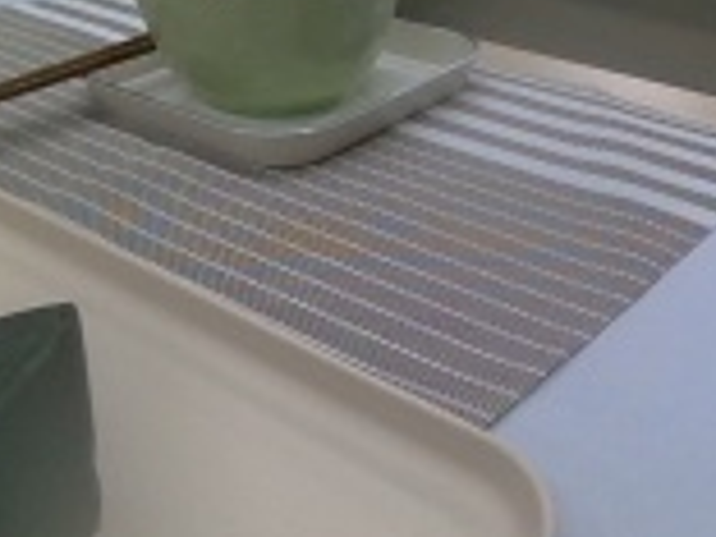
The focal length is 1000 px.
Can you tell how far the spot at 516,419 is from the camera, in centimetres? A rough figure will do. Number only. 27
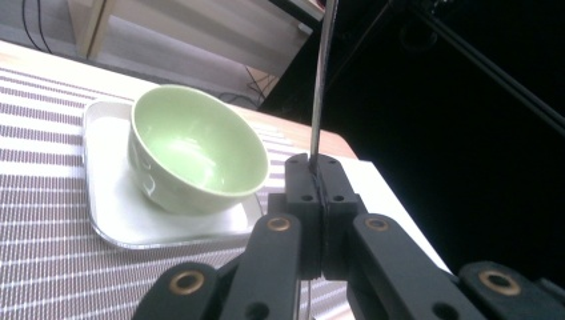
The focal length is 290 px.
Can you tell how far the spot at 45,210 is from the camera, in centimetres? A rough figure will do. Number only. 19
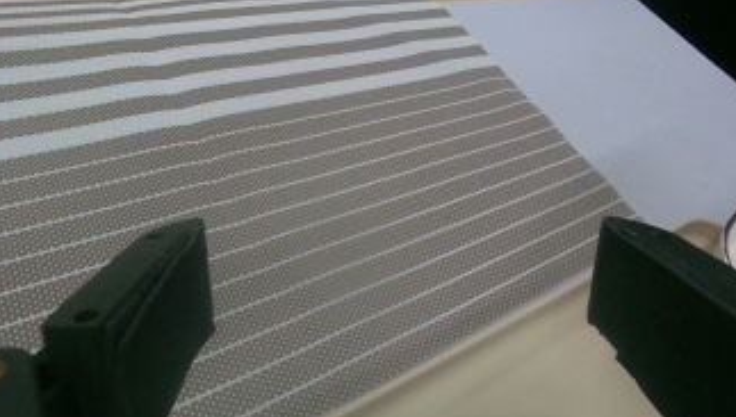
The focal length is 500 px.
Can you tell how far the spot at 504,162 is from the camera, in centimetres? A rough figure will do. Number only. 30
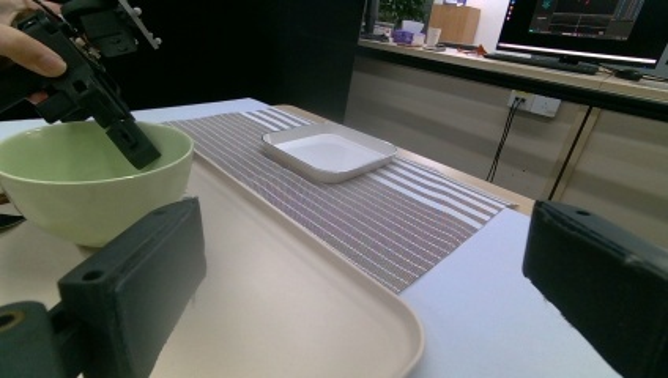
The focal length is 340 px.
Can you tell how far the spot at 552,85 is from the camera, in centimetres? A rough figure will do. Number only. 112
